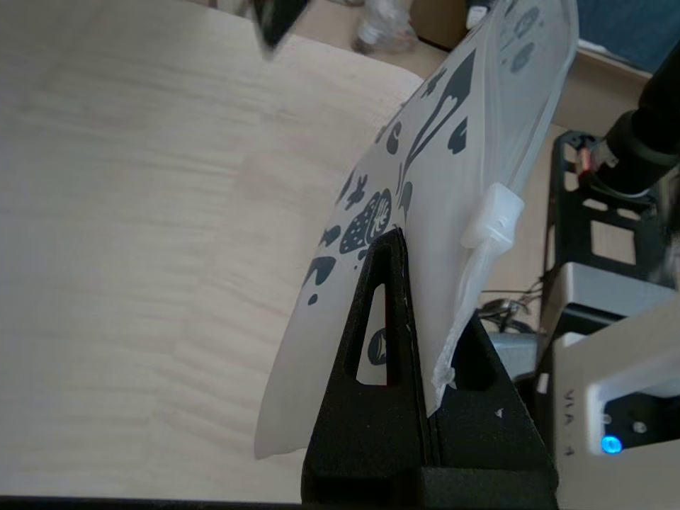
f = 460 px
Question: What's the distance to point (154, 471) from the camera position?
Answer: Around 0.209 m.

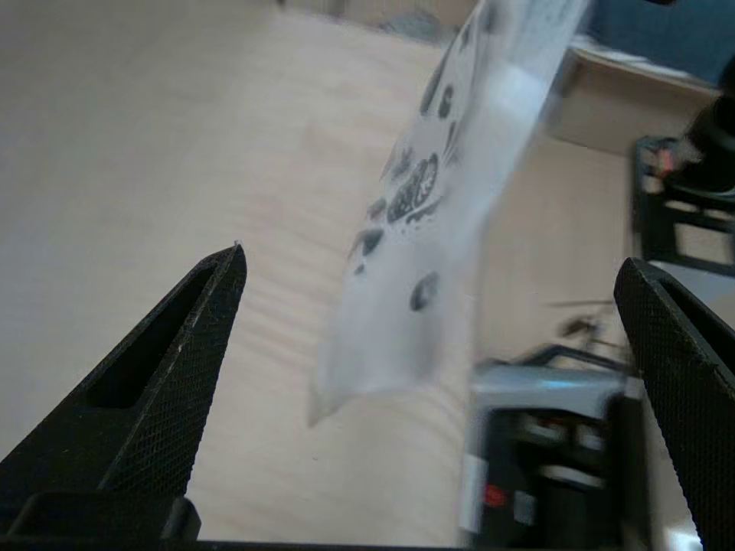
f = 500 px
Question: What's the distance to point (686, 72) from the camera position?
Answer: Around 1.217 m.

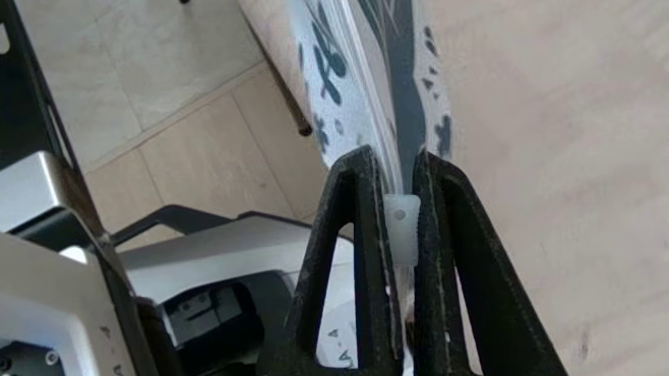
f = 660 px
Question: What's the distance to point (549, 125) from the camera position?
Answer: Around 0.260 m.

